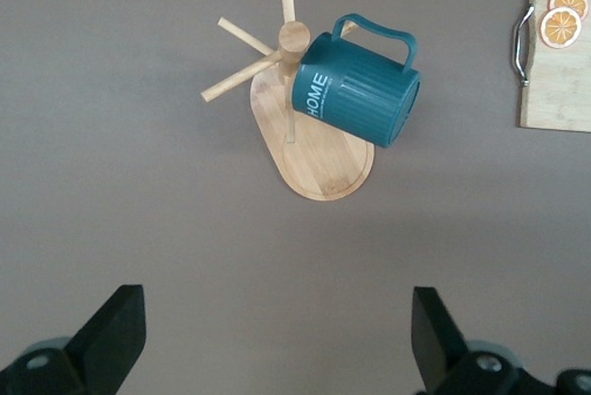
Operator: which way to nudge the arm for the dark teal cup at x=348, y=87, left or right
Answer in a sentence.
Robot: Relative to the gripper, the dark teal cup at x=348, y=87 is on the right.
Operator: Give me the depth of the dark teal cup at x=348, y=87. Answer in a sentence.
Robot: The estimated depth of the dark teal cup at x=348, y=87 from the camera is 391 millimetres.
